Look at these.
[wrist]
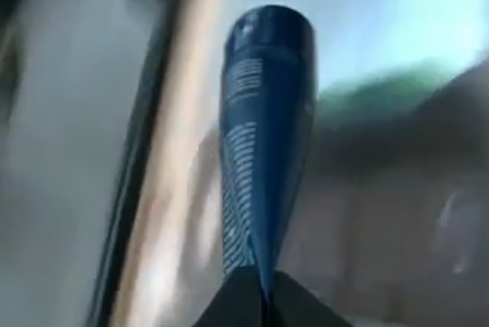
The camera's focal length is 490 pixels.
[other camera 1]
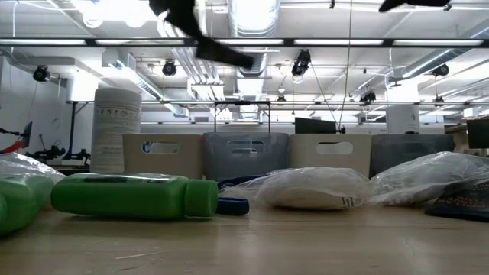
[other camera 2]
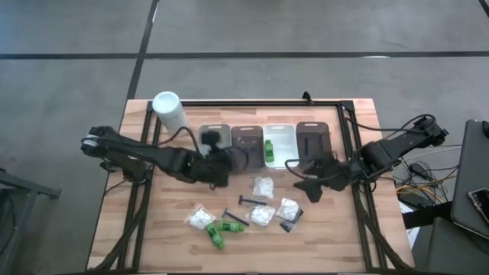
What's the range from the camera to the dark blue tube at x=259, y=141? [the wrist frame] 11.5cm.
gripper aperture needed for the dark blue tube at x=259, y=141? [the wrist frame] 2.0cm.
